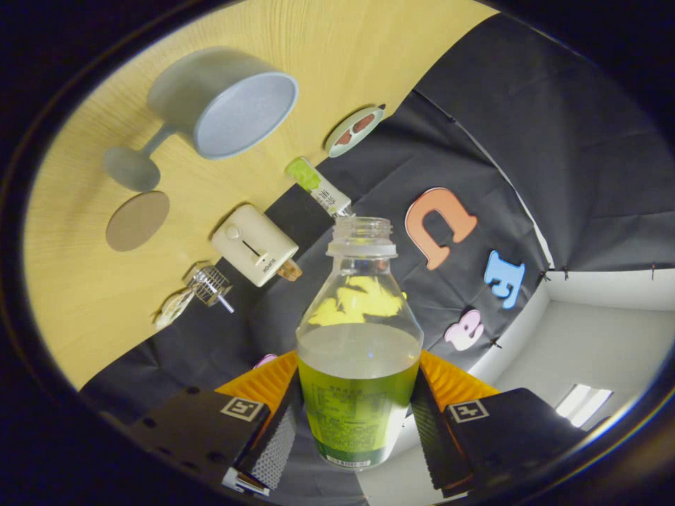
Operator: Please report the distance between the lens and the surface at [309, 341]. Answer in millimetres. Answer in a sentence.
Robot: The distance between the lens and the surface at [309, 341] is 99 millimetres.
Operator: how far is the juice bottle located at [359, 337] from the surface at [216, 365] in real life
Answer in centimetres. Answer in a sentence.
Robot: The distance separating the surface at [216, 365] and the juice bottle located at [359, 337] is roughly 97.6 centimetres.
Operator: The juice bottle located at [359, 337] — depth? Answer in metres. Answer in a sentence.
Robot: In camera coordinates, the juice bottle located at [359, 337] has a depth of 0.091 metres.
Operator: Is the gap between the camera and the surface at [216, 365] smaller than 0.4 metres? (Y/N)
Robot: N
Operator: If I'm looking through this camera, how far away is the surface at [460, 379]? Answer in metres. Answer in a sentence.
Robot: In camera coordinates, the surface at [460, 379] has a depth of 0.082 metres.
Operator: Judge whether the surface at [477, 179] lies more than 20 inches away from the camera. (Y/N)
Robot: Y
